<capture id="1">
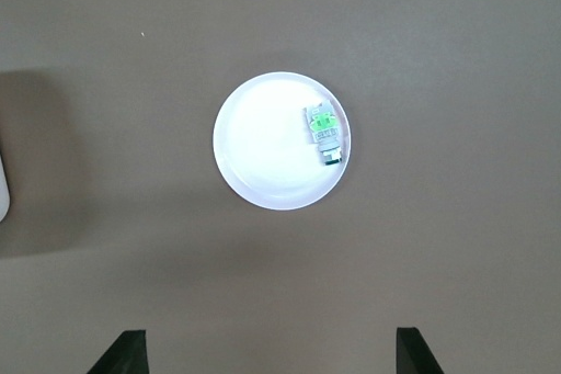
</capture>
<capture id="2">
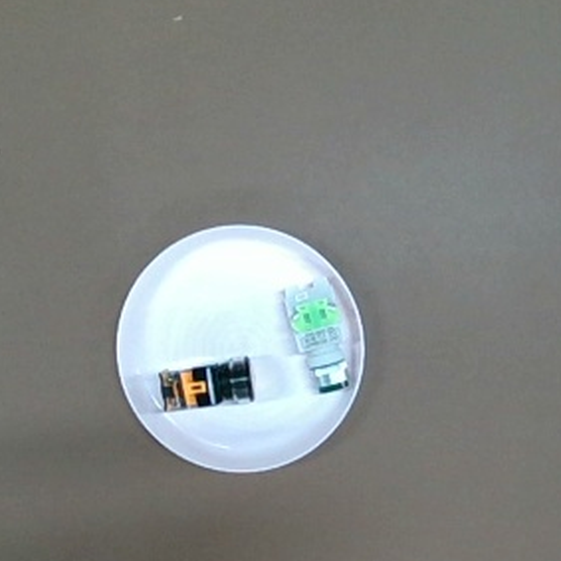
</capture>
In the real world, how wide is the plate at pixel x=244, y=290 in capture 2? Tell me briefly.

The real width of the plate at pixel x=244, y=290 in capture 2 is roughly 187 millimeters.

